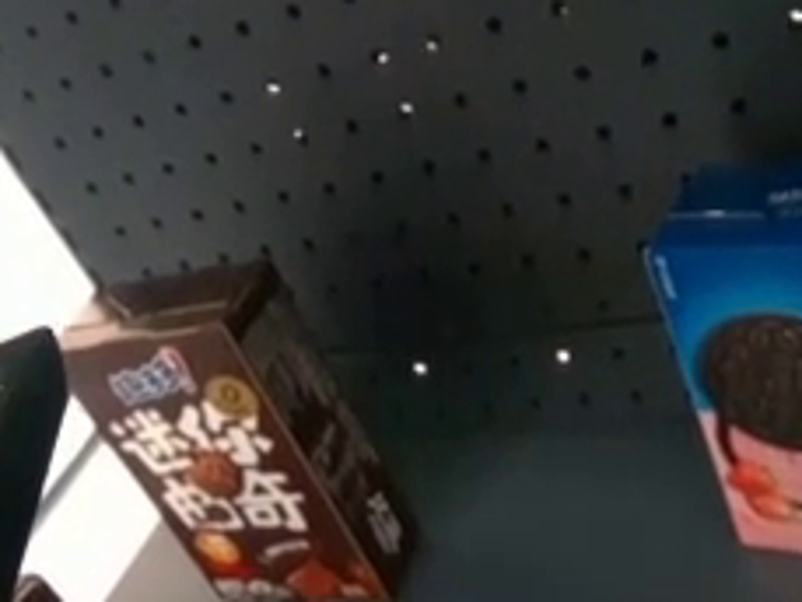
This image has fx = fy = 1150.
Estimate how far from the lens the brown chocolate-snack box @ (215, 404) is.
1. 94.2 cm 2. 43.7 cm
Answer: 2
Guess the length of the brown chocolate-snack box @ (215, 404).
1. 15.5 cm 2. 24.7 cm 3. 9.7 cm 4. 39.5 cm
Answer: 1
